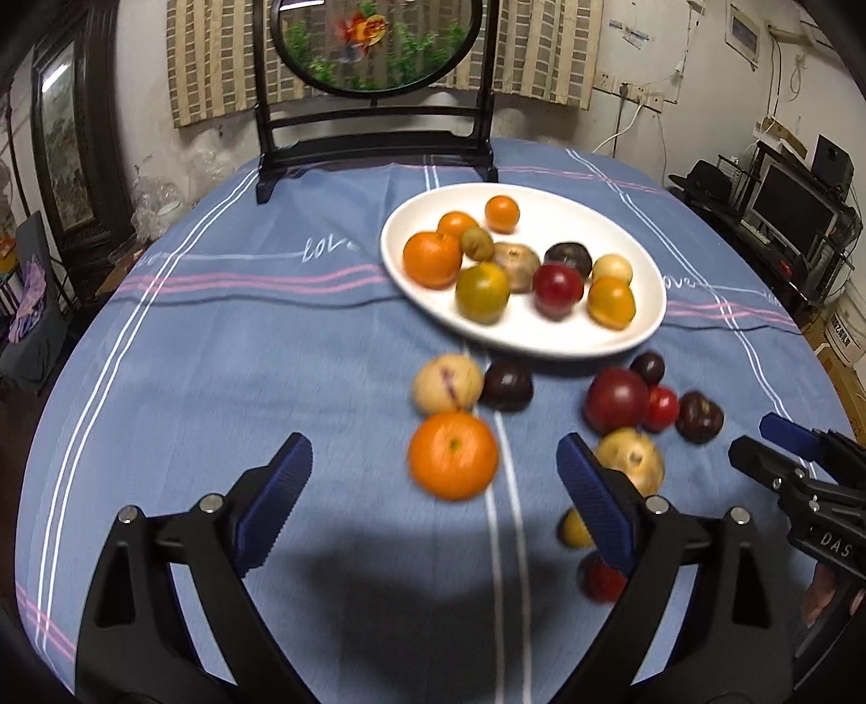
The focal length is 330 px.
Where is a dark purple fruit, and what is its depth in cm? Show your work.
Location: (509, 389)
Edges: (503, 411), (514, 360)
Apparent size = sqrt((514 - 503)^2 + (411 - 360)^2) = 52 px
Physical size ≈ 3.0 cm
Distance from the camera = focal length * physical size / apparent size = 330 * 3.0 / 52 = 19.0 cm
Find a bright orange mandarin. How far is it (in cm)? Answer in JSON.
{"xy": [452, 448], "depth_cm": 14.5}
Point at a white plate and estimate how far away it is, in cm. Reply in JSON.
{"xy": [551, 218], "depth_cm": 34.1}
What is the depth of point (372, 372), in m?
0.209
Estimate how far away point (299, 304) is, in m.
0.248
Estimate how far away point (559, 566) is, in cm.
13.1
